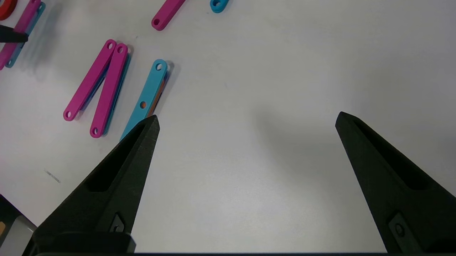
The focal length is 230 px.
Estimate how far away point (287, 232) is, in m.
0.22
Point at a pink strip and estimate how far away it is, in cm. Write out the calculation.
Location: (100, 64)
Edges: (66, 120), (114, 41)
Size in pixels = √((114 − 66)² + (120 − 41)²) = 92 px
Physical size ≈ 12.9 cm
Distance = focal length × physical size / size in pixels = 230 × 12.9 / 92 = 32.2 cm
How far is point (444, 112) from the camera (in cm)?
19.8
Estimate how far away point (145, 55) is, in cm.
30.5
